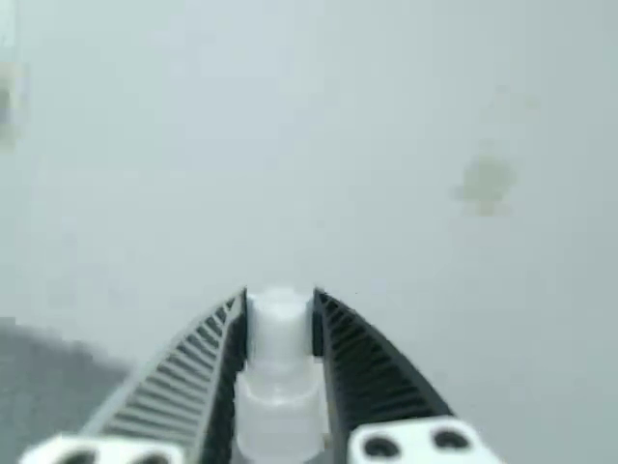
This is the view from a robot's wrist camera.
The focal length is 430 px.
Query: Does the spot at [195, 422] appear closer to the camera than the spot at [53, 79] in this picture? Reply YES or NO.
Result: YES
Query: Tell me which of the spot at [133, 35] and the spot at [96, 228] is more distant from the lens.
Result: The spot at [96, 228] is more distant.
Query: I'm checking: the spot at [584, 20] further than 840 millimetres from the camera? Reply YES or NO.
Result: NO
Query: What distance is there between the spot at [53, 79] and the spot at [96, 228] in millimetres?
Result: Around 181 millimetres.
